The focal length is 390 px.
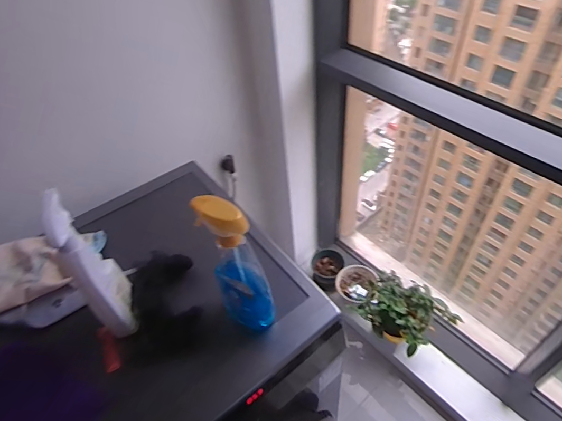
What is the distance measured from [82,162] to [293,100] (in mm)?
556

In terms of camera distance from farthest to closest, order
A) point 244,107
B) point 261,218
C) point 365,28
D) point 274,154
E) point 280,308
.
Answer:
point 261,218
point 274,154
point 244,107
point 365,28
point 280,308

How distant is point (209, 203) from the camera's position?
50.0 cm

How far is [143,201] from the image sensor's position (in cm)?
89.5

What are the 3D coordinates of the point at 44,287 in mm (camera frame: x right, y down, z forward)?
(-415, 135, 706)

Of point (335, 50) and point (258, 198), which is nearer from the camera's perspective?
point (335, 50)

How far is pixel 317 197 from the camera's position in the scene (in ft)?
4.732

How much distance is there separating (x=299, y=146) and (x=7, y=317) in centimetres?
84.7

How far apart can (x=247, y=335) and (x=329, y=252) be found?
952 mm

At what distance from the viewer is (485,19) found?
2.179 feet

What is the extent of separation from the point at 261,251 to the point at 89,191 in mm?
488

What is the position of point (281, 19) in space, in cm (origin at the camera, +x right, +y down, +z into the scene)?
(0.3, -45.9, 93.4)

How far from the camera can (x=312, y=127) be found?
1.209 m

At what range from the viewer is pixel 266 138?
4.285 ft

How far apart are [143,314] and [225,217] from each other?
291 mm

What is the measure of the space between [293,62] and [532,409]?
51.76 inches

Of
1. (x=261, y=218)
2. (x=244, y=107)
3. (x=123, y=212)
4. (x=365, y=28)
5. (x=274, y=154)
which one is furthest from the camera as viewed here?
(x=261, y=218)

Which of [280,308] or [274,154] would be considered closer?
[280,308]

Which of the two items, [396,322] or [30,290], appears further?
[396,322]

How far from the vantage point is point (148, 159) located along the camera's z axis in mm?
1043

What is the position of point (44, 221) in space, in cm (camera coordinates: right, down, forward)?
(-28.7, 1.4, 48.9)

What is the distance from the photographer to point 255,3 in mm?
982

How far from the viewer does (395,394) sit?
159.8cm
